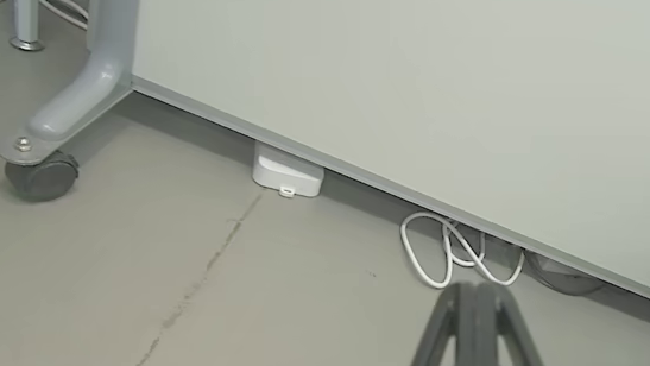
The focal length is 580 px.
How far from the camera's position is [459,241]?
875 mm

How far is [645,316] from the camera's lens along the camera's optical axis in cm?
87.3

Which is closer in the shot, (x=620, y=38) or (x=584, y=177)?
(x=620, y=38)

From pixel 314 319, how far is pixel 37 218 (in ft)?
1.008

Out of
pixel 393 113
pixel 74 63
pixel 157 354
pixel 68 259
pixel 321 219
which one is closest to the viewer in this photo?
pixel 157 354

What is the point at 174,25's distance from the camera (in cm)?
78.8

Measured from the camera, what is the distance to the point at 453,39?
2.289 ft

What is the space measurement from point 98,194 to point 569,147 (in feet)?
1.876

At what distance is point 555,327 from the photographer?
2.595ft

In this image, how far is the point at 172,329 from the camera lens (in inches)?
25.25

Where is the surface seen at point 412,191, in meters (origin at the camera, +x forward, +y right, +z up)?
(0.824, 0.122, -0.011)

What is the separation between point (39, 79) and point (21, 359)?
45.1cm

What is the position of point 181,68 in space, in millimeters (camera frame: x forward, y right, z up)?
(815, -168, 138)

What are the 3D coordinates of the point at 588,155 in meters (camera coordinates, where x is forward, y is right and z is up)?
(0.721, 0.341, 0.043)

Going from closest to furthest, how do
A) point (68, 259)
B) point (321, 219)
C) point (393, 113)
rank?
1. point (68, 259)
2. point (393, 113)
3. point (321, 219)

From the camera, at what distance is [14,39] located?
963 mm

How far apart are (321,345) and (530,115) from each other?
379mm

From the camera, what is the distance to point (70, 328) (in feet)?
2.020

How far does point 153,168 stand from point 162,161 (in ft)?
0.062

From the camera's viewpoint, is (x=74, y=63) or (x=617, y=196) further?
(x=74, y=63)

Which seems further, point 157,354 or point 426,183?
point 426,183

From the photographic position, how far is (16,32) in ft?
3.149

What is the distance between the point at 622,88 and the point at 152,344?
0.593 meters
